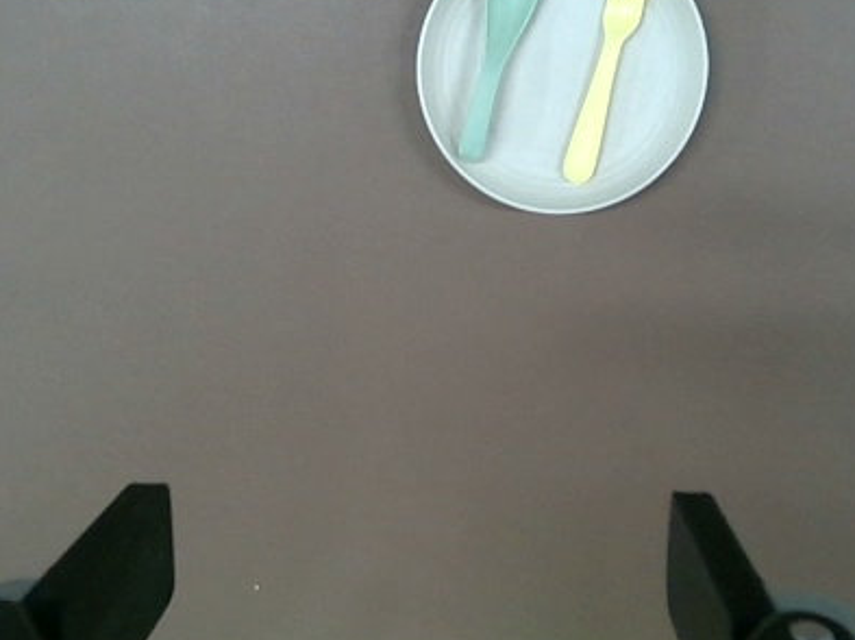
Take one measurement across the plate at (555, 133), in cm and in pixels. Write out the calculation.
True span ≈ 20.3 cm
Edges: (416, 67), (708, 67)
Span in the image = 708 - 416 = 292 px
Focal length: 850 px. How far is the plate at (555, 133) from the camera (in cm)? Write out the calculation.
Distance = focal length * true span / span in the image = 850 * 20.3 / 292 = 59.1 cm
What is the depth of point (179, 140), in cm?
61.0
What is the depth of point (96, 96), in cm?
60.6
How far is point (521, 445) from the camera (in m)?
0.64
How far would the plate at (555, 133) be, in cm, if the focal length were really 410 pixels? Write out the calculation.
Distance = focal length * true span / span in the image = 410 * 20.3 / 292 = 28.5 cm
